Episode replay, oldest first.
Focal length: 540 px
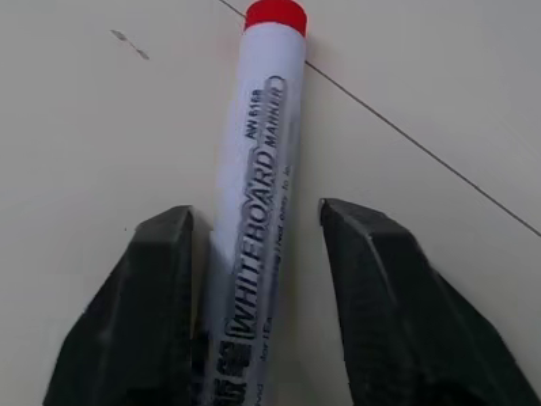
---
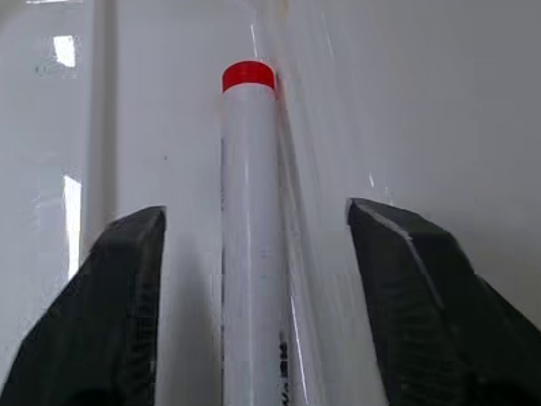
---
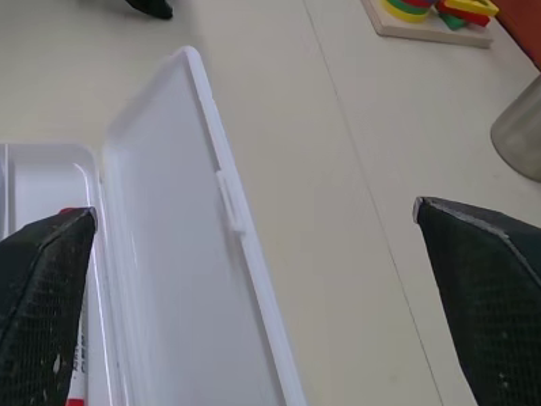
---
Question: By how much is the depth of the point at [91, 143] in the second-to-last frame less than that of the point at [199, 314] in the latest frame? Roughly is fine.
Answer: 0.09 m.

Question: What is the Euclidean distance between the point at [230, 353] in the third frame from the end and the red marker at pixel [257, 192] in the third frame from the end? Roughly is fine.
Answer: About 0.03 m.

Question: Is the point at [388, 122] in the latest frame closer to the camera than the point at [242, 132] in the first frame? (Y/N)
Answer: N.

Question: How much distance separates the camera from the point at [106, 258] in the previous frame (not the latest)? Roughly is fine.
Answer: About 0.08 m.

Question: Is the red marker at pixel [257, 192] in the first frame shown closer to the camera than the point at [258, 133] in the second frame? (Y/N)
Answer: Y.

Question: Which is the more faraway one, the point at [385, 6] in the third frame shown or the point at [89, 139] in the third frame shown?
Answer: The point at [385, 6] in the third frame shown.

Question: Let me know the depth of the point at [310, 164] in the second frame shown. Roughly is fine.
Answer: About 0.13 m.

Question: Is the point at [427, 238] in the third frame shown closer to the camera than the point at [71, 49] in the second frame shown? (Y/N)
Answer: Y.

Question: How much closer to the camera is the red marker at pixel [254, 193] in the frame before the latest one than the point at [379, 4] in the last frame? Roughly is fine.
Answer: 0.39 m.

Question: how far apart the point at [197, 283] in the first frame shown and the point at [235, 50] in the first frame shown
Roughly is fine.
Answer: About 0.06 m.

